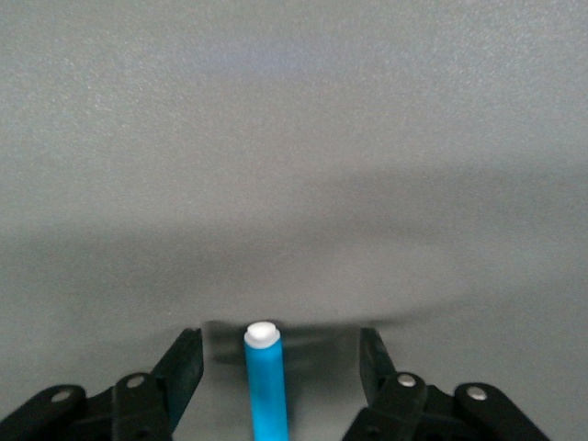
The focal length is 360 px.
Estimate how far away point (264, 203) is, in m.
0.14
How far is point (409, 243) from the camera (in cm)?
14.8
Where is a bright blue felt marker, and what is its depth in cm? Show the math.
Pixel: (262, 335)
Endpoints: (249, 383), (283, 380)
Size in the image = √((283 - 249)² + (383 - 380)²) = 34 px
Physical size ≈ 1.5 cm
Depth = focal length · physical size / size in the image = 360 · 1.5 / 34 = 15.9 cm
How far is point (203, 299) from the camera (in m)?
0.15
